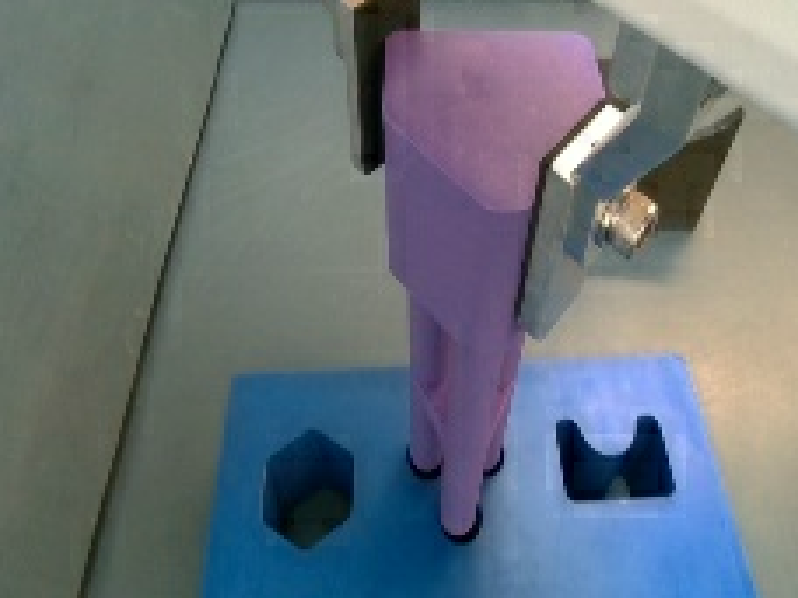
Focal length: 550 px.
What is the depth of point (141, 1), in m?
0.398
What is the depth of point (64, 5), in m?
0.334
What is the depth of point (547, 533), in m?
0.235
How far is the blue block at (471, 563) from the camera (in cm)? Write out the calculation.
Physical span ≈ 22.5 cm
Edges: (208, 563), (743, 563)
Span in pixels = 743 − 208 = 535 px
Depth = focal length × physical span / span in pixels = 550 × 22.5 / 535 = 23.1 cm
